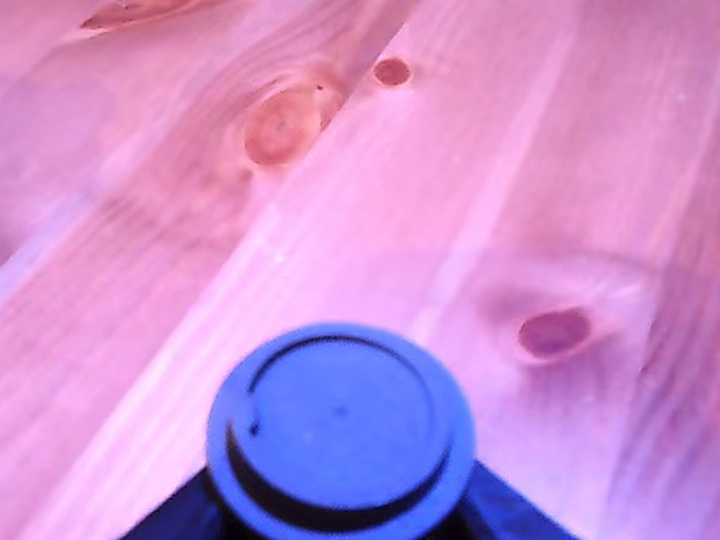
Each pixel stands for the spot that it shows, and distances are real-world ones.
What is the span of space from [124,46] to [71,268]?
9.3 centimetres

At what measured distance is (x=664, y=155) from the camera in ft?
0.708

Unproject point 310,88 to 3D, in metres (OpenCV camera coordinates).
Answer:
(-0.014, -0.053, 0.232)

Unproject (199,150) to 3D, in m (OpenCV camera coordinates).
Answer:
(-0.043, -0.032, 0.211)

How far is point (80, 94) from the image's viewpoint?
22.7cm

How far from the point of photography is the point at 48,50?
0.792ft

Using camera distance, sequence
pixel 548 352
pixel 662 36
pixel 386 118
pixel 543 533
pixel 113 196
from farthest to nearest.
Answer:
pixel 662 36 > pixel 386 118 > pixel 113 196 > pixel 548 352 > pixel 543 533

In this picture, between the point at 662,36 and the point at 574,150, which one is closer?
the point at 574,150

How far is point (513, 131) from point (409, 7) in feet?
0.225

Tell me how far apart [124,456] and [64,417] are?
0.052 feet

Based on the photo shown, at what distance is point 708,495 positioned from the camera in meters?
0.151

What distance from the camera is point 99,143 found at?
212 mm

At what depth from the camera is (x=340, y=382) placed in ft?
0.341

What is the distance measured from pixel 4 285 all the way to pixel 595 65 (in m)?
0.177

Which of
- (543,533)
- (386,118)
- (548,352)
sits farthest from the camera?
(386,118)

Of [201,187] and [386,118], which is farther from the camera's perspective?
[386,118]

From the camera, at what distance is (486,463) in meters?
0.153

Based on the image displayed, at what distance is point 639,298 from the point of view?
18.2cm

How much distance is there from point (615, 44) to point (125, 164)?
0.152m

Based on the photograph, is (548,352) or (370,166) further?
(370,166)

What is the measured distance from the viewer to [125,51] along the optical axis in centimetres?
24.2

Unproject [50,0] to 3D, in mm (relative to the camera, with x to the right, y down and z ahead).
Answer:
(-103, -90, 261)

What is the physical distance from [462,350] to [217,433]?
8.0 cm
